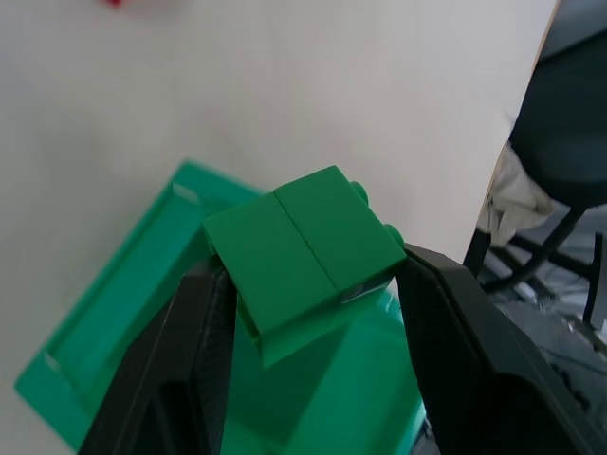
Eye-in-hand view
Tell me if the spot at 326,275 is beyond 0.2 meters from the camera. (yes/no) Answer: no
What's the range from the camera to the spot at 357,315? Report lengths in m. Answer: about 0.116 meters
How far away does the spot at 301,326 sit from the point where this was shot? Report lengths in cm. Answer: about 9.3 centimeters
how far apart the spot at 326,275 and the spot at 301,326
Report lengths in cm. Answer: about 1.5 centimeters
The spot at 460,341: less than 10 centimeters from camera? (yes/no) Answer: yes
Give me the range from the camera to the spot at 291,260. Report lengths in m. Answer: about 0.091 meters
